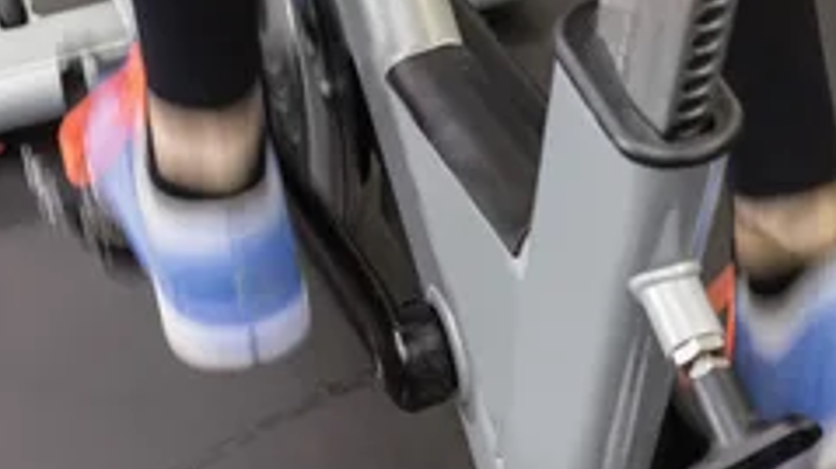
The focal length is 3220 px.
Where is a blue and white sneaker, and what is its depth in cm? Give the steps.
Pixel: (190, 239)
Endpoints: (85, 99), (285, 355)
Size in the image = √((285 − 85)² + (355 − 99)²) = 325 px
Physical size ≈ 16.6 cm
Distance = focal length × physical size / size in the image = 3220 × 16.6 / 325 = 164.5 cm
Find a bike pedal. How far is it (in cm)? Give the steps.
Pixel: (75, 211)
Endpoints: (22, 148), (134, 274)
Size in the image = √((134 − 22)² + (274 − 148)²) = 169 px
Physical size ≈ 9.3 cm
Distance = focal length × physical size / size in the image = 3220 × 9.3 / 169 = 177.2 cm
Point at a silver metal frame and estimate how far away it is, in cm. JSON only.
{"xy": [599, 201], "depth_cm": 141.9}
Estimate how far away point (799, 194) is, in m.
1.494
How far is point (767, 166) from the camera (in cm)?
148.7
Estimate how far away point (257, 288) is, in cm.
164.4
